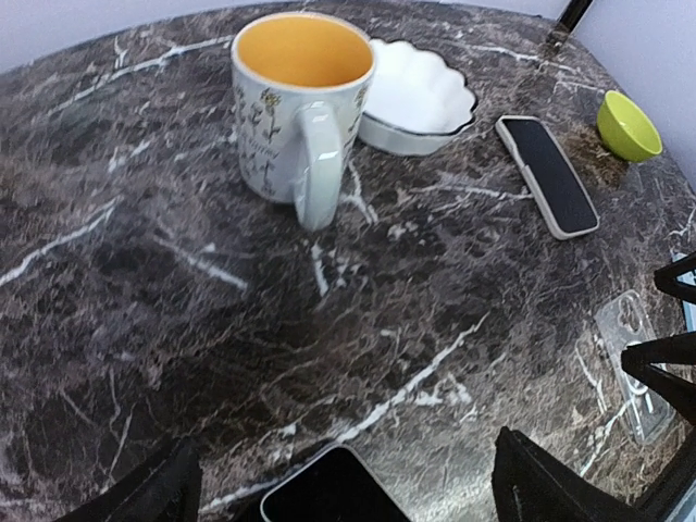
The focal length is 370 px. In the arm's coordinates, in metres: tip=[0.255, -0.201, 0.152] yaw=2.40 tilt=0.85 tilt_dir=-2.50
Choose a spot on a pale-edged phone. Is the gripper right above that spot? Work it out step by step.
Pale-edged phone: at (567, 207)
Spot straight below the gripper: (300, 436)
Error right in the image ~ 0.258 m
Error up in the image ~ 0.193 m
Image right, in the arm's axes = (cos(yaw), sin(yaw)) = (cos(2.40), sin(2.40)) = (-0.737, 0.675)
Image up, in the arm's axes = (-sin(yaw), cos(yaw)) = (-0.675, -0.737)
Move = error right * image right + error up * image up = 0.258 * (-0.737, 0.675) + 0.193 * (-0.675, -0.737) = (-0.320, 0.032) m
New position = tip + move = (0.255, -0.201) + (-0.320, 0.032) = (-0.065, -0.169) m
Length of the move = sqrt((-0.320)**2 + 0.032**2) = 0.322 m
Lined up (within 0.02 m)? 0.322 >= 0.02, so no
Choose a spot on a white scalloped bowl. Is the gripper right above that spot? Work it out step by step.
White scalloped bowl: at (419, 103)
Spot straight below the gripper: (300, 436)
Error right in the image ~ 0.109 m
Error up in the image ~ 0.299 m
Image right, in the arm's axes = (cos(yaw), sin(yaw)) = (cos(2.40), sin(2.40)) = (-0.737, 0.675)
Image up, in the arm's axes = (-sin(yaw), cos(yaw)) = (-0.675, -0.737)
Move = error right * image right + error up * image up = 0.109 * (-0.737, 0.675) + 0.299 * (-0.675, -0.737) = (-0.282, -0.147) m
New position = tip + move = (0.255, -0.201) + (-0.282, -0.147) = (-0.027, -0.348) m
Length of the move = sqrt((-0.282)**2 + (-0.147)**2) = 0.318 m
Lined up (within 0.02 m)? 0.318 >= 0.02, so no
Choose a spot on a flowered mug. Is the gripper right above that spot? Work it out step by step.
Flowered mug: at (302, 65)
Spot straight below the gripper: (300, 436)
Error right in the image ~ -0.014 m
Error up in the image ~ 0.239 m
Image right, in the arm's axes = (cos(yaw), sin(yaw)) = (cos(2.40), sin(2.40)) = (-0.737, 0.675)
Image up, in the arm's axes = (-sin(yaw), cos(yaw)) = (-0.675, -0.737)
Move = error right * image right + error up * image up = -0.014 * (-0.737, 0.675) + 0.239 * (-0.675, -0.737) = (-0.151, -0.186) m
New position = tip + move = (0.255, -0.201) + (-0.151, -0.186) = (0.104, -0.387) m
Length of the move = sqrt((-0.151)**2 + (-0.186)**2) = 0.240 m
Lined up (within 0.02 m)? 0.240 >= 0.02, so no
